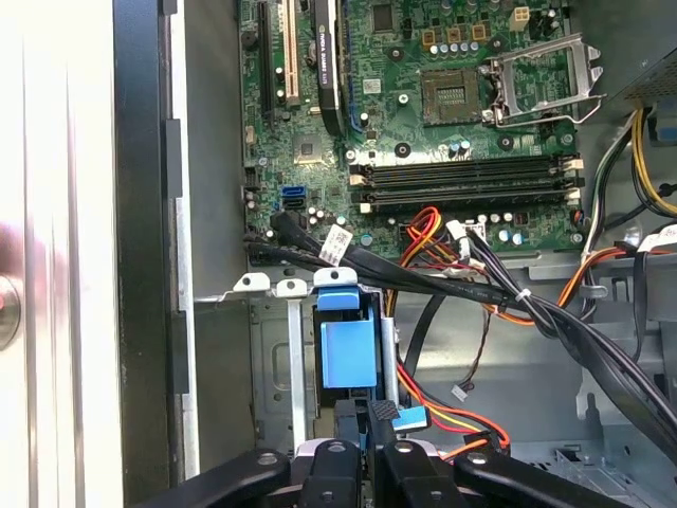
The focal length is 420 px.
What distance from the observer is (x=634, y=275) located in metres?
0.23

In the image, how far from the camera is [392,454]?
11.0 centimetres

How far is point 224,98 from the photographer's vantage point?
0.944 ft

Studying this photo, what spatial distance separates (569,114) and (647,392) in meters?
0.19

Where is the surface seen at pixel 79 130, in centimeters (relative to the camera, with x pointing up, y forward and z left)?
(10.9, 35.3, 21.7)

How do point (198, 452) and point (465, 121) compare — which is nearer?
point (198, 452)

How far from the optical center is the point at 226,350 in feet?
0.87

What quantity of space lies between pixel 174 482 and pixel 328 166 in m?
0.23

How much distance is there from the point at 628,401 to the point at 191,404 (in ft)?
0.62

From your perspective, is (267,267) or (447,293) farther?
(267,267)

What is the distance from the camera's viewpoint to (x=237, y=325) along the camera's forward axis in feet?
0.96

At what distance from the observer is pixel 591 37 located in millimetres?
284

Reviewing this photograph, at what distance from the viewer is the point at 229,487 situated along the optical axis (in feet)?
0.30

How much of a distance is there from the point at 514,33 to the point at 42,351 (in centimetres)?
45.1

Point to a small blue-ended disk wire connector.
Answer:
[412,420]

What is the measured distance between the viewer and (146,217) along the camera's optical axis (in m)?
0.16

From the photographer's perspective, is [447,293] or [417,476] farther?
[447,293]

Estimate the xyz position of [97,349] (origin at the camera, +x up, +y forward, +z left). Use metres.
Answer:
(-0.075, 0.341, 0.195)
